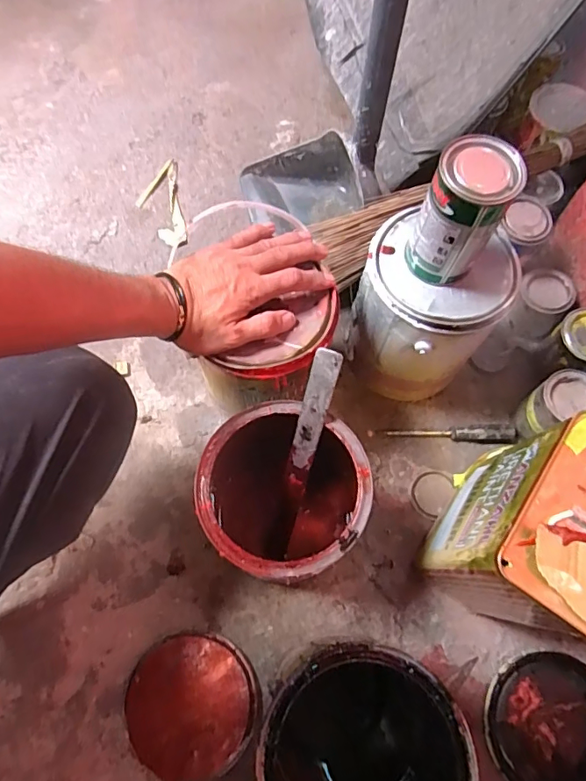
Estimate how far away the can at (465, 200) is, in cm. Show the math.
Opposite edges: (503, 141), (413, 274)
Physical span: about 15.5 cm
Span in the image = sqrt((503 - 413)^2 + (274 - 141)^2) = 161 px
Focal length: about 500 px
Distance from the camera = focal length * physical span / span in the image = 500 * 15.5 / 161 = 48.1 cm
